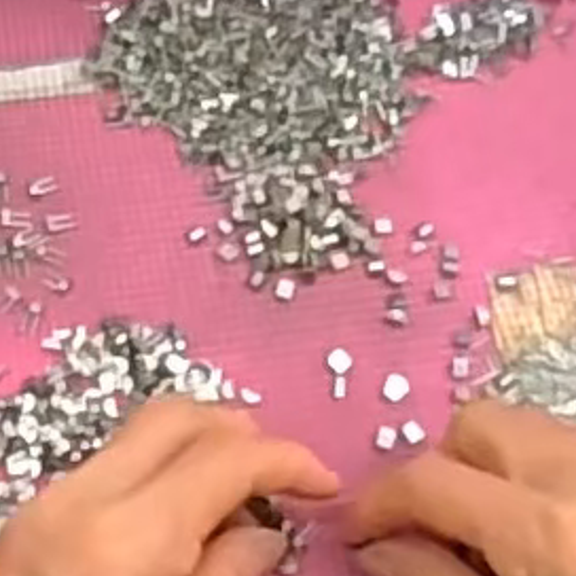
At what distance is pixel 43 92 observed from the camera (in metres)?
0.46

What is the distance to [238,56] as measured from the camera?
46.4 centimetres

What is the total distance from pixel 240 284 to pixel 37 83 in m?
0.11

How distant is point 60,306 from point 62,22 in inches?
4.72

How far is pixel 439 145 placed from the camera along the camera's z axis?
46.8 centimetres

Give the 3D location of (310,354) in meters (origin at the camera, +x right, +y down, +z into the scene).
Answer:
(0.007, 0.022, 0.423)

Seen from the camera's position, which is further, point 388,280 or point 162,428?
point 388,280

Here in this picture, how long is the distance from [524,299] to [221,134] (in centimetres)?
12.0

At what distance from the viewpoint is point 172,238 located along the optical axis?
435 mm

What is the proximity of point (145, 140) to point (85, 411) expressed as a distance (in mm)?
105

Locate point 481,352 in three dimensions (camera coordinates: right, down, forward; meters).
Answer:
(0.064, 0.021, 0.431)

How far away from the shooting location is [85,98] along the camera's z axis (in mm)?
457

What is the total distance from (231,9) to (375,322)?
13.3cm

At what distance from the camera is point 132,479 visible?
12.79 inches

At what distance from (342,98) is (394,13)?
1.95 inches

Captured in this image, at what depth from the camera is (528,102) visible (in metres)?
0.48

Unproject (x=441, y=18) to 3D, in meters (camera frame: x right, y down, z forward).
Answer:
(0.060, -0.105, 0.493)

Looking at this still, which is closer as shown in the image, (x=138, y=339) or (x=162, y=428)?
(x=162, y=428)

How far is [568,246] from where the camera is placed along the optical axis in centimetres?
45.4

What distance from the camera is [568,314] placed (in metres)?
0.44

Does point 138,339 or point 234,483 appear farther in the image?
point 138,339
